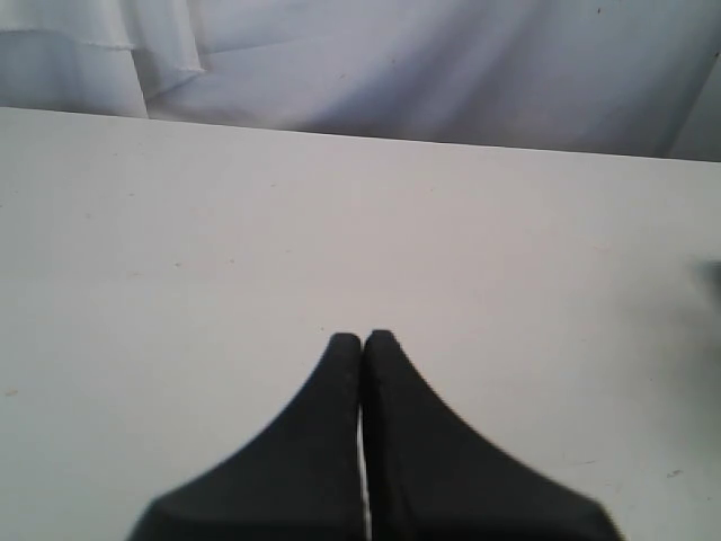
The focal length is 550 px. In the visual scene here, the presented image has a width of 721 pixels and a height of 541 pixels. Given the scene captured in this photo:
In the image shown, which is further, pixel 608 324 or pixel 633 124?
pixel 633 124

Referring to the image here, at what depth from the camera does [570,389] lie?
0.358 metres

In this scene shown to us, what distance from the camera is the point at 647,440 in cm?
32.8

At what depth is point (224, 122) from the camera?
864 millimetres

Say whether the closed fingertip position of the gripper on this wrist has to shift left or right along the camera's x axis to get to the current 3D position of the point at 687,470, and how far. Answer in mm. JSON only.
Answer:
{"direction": "right", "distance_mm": 182}

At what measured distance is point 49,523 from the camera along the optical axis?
0.884 feet

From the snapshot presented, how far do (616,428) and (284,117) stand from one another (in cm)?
65.1

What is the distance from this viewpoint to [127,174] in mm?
572

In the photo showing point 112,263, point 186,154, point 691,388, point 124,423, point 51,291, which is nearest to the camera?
point 124,423

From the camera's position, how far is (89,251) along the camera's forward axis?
0.456 metres

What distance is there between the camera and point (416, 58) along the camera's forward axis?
0.791 meters

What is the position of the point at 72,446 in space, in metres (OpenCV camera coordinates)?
(-0.156, 0.110, 0.305)

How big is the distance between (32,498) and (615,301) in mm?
404

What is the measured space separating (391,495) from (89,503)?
0.275m

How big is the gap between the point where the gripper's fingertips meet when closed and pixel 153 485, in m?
0.220

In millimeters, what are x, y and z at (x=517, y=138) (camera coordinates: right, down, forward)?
(250, -169, 874)

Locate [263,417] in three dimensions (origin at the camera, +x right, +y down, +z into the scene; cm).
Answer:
(-5.6, 10.1, 32.7)

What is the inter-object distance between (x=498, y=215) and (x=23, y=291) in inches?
16.05

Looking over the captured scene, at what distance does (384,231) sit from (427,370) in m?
0.169

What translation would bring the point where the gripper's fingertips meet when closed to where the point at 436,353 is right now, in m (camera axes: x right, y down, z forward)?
(0.052, 0.041, 0.258)

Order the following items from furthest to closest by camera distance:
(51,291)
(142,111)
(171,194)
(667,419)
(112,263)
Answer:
(142,111), (171,194), (112,263), (51,291), (667,419)

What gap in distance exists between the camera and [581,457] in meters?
0.316

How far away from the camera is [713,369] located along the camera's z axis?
0.380m

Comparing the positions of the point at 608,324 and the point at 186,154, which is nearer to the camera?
the point at 608,324

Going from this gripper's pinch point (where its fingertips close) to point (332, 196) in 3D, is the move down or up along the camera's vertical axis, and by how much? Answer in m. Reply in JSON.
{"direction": "up", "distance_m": 0.081}

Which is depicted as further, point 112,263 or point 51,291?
point 112,263

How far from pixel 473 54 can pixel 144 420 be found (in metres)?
0.669
